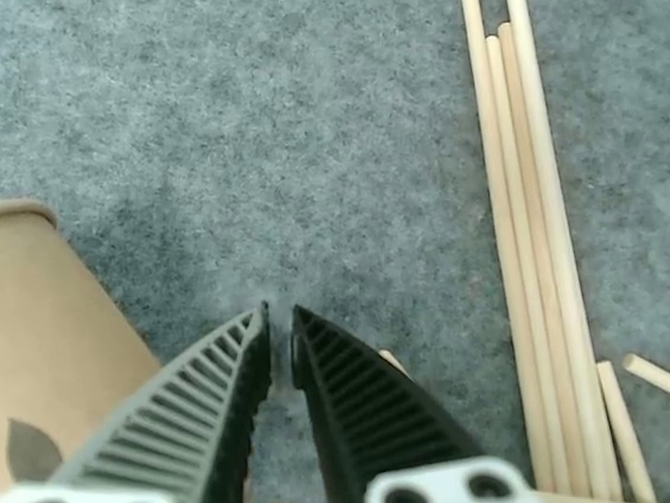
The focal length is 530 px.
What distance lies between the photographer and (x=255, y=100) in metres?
0.179

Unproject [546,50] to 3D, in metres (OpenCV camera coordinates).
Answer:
(0.075, -0.071, 0.190)

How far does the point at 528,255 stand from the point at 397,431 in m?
0.102

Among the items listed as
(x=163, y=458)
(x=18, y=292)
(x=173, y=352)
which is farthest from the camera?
(x=173, y=352)

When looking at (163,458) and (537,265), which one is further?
(537,265)

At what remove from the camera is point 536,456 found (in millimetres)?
166

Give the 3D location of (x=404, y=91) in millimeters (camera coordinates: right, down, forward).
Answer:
(24, -55, 184)

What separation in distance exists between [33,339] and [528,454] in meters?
0.143

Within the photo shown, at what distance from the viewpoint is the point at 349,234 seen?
0.571 feet

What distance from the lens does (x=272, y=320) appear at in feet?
0.550

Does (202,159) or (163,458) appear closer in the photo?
(163,458)

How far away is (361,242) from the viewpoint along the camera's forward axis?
0.571 ft

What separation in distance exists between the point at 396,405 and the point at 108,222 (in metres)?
0.116

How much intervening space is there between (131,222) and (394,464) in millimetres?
121

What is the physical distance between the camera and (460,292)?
17.4 cm

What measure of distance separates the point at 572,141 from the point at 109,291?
6.33 inches

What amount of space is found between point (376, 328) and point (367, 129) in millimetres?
66

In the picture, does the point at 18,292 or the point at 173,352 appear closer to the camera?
the point at 18,292

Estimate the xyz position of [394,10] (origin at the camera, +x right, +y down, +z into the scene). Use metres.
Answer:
(0.021, -0.085, 0.188)

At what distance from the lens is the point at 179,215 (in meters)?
0.171

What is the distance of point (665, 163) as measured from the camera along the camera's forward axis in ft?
0.613

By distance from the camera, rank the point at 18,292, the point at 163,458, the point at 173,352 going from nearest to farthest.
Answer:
the point at 163,458 → the point at 18,292 → the point at 173,352

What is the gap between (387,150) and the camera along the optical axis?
180 mm
